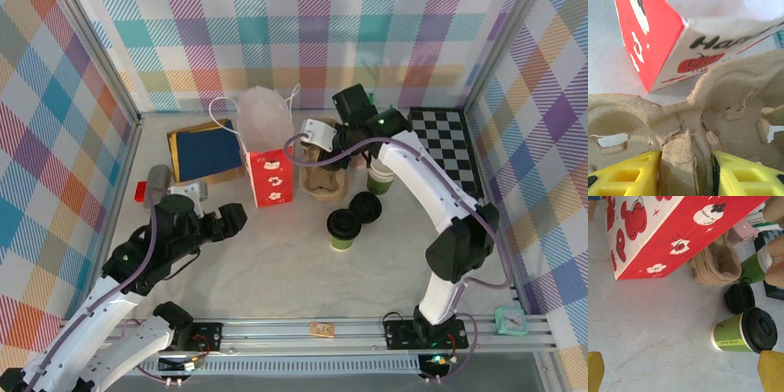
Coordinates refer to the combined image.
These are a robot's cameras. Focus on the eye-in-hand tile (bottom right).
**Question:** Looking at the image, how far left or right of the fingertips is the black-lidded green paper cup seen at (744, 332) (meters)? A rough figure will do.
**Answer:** Seen from the wrist camera, the black-lidded green paper cup seen at (744, 332) is offset from the fingertips by 0.12 m right.

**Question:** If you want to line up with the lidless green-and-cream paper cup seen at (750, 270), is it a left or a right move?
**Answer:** With the gripper as reference, the lidless green-and-cream paper cup seen at (750, 270) sits to the right.

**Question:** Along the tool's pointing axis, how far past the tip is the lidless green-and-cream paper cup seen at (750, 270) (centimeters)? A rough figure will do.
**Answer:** The approach depth from the fingertips to the lidless green-and-cream paper cup seen at (750, 270) is about 39 cm.

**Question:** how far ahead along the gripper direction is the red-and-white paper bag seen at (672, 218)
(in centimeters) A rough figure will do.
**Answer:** Looking down the gripper's axis, the fingertips are behind the red-and-white paper bag seen at (672, 218) by 15 cm.

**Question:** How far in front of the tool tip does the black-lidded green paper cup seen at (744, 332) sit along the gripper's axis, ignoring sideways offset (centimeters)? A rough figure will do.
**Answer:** The along-axis distance from the fingertips to the black-lidded green paper cup seen at (744, 332) works out to 19 cm.

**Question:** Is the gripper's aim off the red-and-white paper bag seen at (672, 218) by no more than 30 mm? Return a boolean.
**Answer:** false

